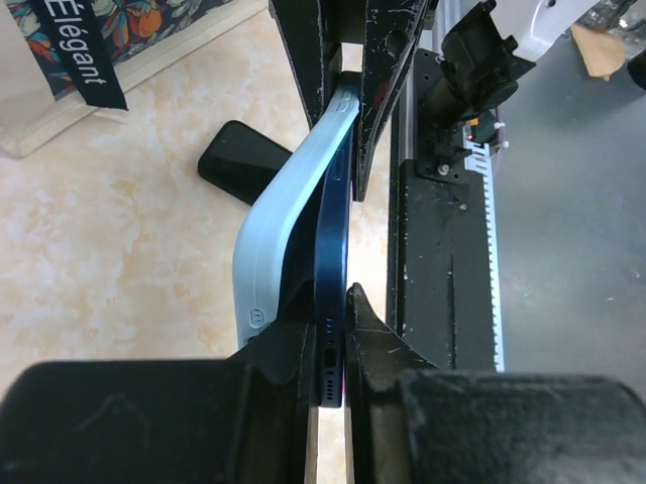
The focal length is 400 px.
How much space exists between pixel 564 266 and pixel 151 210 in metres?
0.508

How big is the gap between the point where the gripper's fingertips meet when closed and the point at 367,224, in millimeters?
304

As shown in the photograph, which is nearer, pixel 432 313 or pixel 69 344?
pixel 69 344

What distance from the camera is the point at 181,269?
36.6 cm

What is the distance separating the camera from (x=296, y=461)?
7.3 centimetres

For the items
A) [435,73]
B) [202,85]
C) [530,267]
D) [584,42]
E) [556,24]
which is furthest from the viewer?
[584,42]

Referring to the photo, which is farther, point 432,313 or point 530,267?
point 530,267

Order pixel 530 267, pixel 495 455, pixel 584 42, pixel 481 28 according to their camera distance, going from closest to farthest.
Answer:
pixel 495 455 < pixel 481 28 < pixel 530 267 < pixel 584 42

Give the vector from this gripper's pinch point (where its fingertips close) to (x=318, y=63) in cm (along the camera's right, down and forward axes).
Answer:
(-0.5, -8.8, 0.1)

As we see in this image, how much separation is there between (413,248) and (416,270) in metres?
0.026

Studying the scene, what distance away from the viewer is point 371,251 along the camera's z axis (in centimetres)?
43.9

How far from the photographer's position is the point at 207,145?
1.346 feet

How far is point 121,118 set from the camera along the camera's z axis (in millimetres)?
388

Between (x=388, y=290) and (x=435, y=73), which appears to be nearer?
(x=388, y=290)

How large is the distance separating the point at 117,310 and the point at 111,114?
7.63 inches

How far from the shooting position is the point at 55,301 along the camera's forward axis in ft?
1.068

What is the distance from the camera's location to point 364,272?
428mm

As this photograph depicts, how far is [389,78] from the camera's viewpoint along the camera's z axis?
0.150 meters

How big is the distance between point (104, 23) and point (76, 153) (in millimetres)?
120

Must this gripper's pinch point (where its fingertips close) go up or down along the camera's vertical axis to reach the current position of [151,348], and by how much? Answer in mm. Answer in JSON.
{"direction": "down", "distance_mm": 73}

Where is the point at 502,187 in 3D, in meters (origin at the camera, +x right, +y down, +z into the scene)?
(0.234, -0.075, 0.527)

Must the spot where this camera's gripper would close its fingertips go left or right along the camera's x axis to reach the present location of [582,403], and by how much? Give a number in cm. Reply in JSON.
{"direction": "right", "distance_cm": 1.9}

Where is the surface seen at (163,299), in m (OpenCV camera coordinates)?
(-0.149, 0.052, 0.354)

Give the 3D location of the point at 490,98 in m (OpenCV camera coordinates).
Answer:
(0.173, -0.154, 0.419)

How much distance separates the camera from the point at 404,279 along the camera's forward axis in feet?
1.446

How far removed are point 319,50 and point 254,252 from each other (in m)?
0.093

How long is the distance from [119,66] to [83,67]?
2.28 inches
